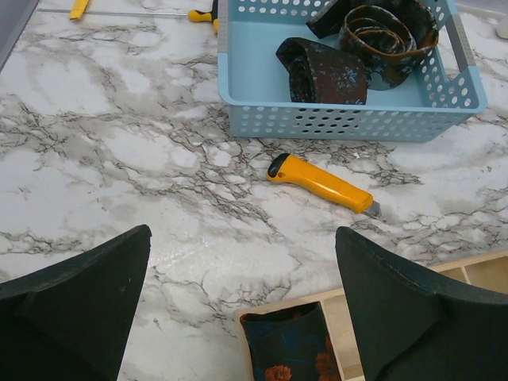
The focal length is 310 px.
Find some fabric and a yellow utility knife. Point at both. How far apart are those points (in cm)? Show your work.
Fabric: pixel (327, 75), depth: about 35.0 cm
Yellow utility knife: pixel (288, 168), depth: about 35.8 cm
Difference in the image plane: about 11.4 cm
Depth difference = 35.8 - 35.0 = 0.8 cm
Straight-line distance = sqrt(difference in the image plane^2 + depth difference^2) = sqrt(11.4^2 + 0.8^2) = 11.4 cm
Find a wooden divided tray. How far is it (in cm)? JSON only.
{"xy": [486, 271], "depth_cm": 36.0}
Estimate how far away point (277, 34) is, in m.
0.446
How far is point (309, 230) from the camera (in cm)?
36.0
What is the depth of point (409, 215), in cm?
37.9
